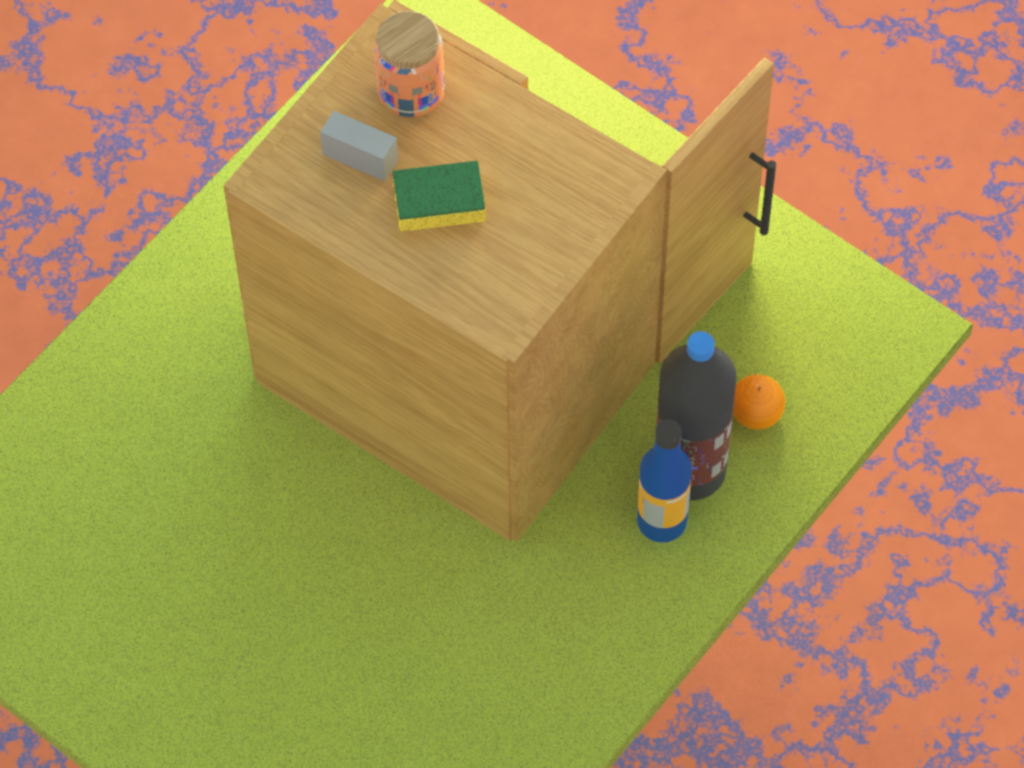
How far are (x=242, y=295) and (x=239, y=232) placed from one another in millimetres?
163

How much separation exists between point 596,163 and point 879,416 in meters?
0.574

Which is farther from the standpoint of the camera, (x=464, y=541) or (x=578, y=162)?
(x=464, y=541)

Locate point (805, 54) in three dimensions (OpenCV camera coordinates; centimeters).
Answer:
(46.4, -52.1, 524.5)

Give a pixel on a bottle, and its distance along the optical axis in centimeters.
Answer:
(700, 408), 377.4 centimeters

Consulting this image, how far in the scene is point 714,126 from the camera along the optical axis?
3.702m

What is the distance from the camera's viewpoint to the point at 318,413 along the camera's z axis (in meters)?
4.015

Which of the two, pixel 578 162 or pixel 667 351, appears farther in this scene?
pixel 667 351

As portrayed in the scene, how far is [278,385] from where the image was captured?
13.204 ft

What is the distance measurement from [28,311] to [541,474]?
1.395 metres

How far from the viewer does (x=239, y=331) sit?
4.095 metres

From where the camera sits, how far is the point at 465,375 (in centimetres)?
365.7

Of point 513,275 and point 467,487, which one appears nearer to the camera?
point 513,275

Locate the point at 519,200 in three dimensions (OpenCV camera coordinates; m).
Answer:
(0.008, -0.202, 3.658)

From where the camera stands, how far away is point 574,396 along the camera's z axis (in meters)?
3.837

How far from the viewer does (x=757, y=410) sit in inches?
156.56

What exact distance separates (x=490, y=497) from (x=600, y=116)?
608 millimetres

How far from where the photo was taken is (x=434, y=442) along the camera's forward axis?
12.670 ft

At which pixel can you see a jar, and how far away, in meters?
[409, 64], 3.616 meters
